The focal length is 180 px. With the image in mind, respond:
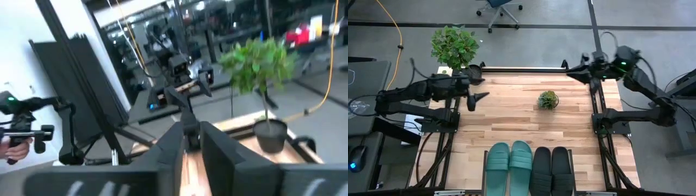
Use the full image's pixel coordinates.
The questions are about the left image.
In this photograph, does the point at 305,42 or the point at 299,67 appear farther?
the point at 299,67

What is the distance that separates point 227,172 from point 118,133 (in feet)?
2.688

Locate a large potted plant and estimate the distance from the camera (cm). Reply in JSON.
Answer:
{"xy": [261, 71], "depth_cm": 54.1}

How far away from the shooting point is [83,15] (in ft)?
11.108

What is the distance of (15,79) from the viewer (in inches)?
99.53

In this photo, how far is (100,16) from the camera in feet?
11.818

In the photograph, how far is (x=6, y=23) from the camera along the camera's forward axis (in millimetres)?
2490

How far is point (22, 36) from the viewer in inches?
103.68

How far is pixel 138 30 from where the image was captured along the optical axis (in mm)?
3743

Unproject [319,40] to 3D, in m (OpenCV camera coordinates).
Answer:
(1.798, -0.737, 2.188)

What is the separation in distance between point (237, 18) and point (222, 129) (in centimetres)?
345.1

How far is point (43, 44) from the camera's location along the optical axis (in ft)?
9.215

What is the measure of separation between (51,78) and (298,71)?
14.612 feet

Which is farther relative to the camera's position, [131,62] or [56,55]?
[131,62]

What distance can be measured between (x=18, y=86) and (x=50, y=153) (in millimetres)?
1194

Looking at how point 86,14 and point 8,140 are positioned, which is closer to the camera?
point 8,140

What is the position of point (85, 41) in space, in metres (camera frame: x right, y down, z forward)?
(-1.725, -1.076, 3.269)

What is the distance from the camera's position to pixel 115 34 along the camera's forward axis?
12.321ft
